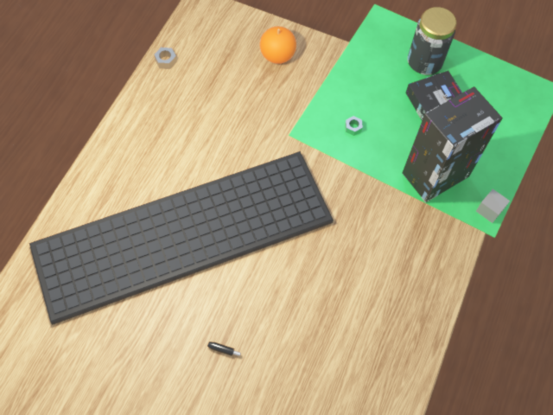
Query: what's the real distance the plug at x=223, y=348 to the block at x=492, y=206
Reply in plain English.
Result: Measured point to point, the plug at x=223, y=348 and the block at x=492, y=206 are 17.8 in apart.
Query: How far is the plug at x=223, y=348 from me, looking through this camera? Reply in plain English.
Result: The plug at x=223, y=348 appears at a camera distance of 37.9 in.
Query: Find the depth of the keyboard at x=176, y=236. Reply in plain English.
Result: The keyboard at x=176, y=236 sits 40.5 in from the camera.
Query: Determine whether the point at x=107, y=241 is located at a distance greater than 60 in from the camera. True or false?
Result: False
Query: Need depth of the block at x=492, y=206 from the camera. Reply in plain English.
Result: The distance between the camera and the block at x=492, y=206 comes out to 41.2 in.
Query: The point at x=206, y=124 is how far from the camera? Reply in plain English.
Result: Relative to the camera, the point at x=206, y=124 sits at a depth of 44.7 in.
Query: How far away does the box at x=450, y=143 sit from the point where this was shot? Reply in plain English.
Result: Measured from the camera, the box at x=450, y=143 is 36.6 in away.
Query: Depth of the point at x=158, y=108 from the viewer? Reply in plain English.
Result: From the viewpoint of this photo, the point at x=158, y=108 is 45.1 in away.
